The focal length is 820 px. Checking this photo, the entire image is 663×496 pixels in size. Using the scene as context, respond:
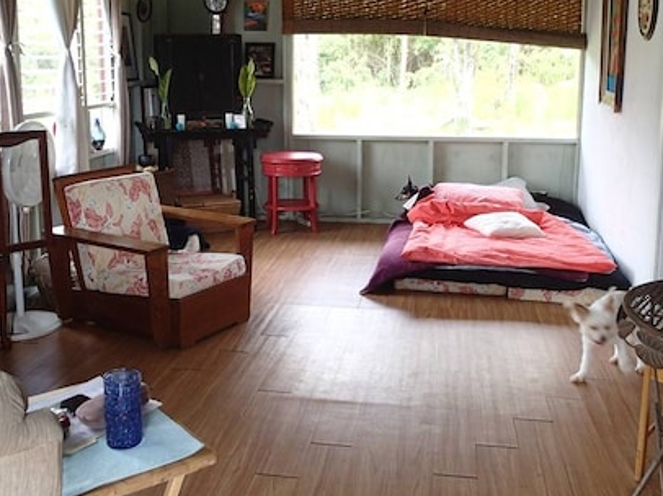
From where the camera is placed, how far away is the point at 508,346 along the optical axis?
4.24 metres

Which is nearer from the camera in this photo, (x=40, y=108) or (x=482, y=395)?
(x=482, y=395)

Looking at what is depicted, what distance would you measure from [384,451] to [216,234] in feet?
12.7

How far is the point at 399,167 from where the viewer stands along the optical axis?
7.21m

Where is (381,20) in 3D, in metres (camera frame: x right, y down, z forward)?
(0.42, -1.92, 6.87)

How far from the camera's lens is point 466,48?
275 inches

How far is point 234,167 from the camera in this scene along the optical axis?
6.77m

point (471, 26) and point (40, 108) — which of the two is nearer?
point (40, 108)

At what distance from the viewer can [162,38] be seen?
6582 mm

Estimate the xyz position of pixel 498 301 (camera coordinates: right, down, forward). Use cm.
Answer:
(100, 32, 500)

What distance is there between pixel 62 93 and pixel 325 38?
2.63 m

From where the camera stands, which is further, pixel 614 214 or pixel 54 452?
pixel 614 214

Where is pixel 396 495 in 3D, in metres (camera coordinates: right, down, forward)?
(0.22, 0.83, 2.83)

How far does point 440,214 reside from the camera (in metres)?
6.12

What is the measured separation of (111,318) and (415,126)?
3712 millimetres

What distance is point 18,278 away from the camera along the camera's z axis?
4.39 meters

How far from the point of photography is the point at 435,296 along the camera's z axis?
509cm

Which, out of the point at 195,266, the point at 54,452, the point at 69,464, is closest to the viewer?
the point at 54,452

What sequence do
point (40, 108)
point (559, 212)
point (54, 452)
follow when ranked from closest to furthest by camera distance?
point (54, 452) → point (40, 108) → point (559, 212)

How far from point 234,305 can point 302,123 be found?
3.19 meters

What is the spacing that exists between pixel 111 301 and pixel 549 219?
330 cm

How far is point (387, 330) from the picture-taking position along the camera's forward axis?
4472 mm

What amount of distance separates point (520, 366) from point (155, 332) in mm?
1776
